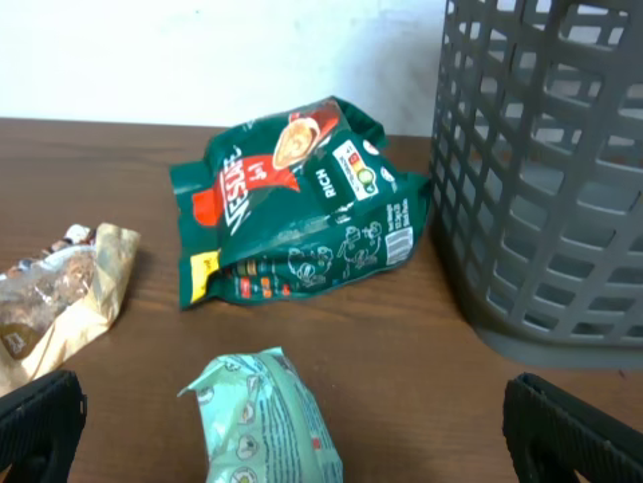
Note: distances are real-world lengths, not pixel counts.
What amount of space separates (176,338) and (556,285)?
0.791 feet

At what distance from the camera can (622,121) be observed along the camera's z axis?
7.02 inches

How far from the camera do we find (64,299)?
0.29 meters

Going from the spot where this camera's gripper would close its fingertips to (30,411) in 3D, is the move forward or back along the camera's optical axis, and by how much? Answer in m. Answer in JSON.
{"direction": "back", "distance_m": 0.020}

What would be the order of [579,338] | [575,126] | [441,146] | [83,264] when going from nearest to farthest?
[575,126] < [579,338] < [83,264] < [441,146]

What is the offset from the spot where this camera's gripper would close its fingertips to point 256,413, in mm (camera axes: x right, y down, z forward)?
(-25, 52, 120)

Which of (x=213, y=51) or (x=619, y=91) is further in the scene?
(x=213, y=51)

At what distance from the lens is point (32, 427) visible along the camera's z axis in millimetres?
76

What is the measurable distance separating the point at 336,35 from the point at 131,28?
0.849 ft

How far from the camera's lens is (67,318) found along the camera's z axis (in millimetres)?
285

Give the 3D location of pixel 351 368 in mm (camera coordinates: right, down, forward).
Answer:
(20, 85, 294)

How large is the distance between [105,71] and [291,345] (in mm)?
478

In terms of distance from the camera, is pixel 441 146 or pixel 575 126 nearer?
pixel 575 126

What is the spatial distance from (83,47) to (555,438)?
650 mm

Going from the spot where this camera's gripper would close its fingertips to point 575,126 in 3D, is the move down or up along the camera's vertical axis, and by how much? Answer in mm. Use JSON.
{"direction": "up", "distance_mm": 86}

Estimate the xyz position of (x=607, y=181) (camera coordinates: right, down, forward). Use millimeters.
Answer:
(123, -26, 196)

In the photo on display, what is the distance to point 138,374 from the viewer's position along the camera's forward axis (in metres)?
0.28

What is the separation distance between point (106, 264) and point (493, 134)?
26.8 centimetres

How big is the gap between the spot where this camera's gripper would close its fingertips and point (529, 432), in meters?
0.05

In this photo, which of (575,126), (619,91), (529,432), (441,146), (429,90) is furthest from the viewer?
(429,90)

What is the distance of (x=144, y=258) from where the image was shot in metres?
0.37

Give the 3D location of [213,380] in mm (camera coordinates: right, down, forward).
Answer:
(-59, 76, 235)

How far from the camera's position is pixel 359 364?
298 mm

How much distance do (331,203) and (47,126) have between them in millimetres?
487

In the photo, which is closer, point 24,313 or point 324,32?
point 24,313

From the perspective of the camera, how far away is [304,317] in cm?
32.8

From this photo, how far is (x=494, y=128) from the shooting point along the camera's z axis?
0.833ft
